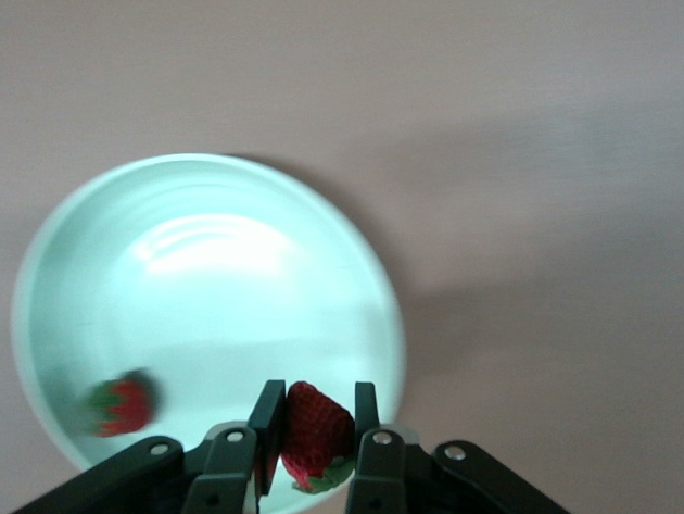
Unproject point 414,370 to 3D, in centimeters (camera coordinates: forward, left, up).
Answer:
(23.3, -4.0, -6.3)

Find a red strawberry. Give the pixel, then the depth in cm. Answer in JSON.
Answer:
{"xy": [314, 433], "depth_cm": 13.7}

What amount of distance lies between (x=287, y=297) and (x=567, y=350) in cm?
15.4

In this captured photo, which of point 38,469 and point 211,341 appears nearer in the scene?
point 211,341

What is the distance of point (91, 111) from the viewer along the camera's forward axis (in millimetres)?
225

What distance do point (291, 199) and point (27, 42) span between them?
0.17 m

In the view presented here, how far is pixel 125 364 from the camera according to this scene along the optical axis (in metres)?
0.24

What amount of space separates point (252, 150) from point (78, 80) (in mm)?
100

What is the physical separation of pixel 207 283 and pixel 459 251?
136mm

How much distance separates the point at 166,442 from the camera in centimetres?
11.3

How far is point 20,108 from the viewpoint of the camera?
22.8 cm

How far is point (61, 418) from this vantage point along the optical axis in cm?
23.0

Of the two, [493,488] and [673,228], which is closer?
[493,488]

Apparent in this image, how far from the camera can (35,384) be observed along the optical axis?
0.736 ft

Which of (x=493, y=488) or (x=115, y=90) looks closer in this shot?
(x=493, y=488)

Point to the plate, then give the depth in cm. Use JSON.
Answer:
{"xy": [212, 268], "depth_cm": 22.8}

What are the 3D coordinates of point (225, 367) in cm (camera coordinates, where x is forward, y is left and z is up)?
(23.7, 6.6, -6.3)

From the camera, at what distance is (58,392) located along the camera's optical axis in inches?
9.10

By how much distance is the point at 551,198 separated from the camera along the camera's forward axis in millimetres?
214
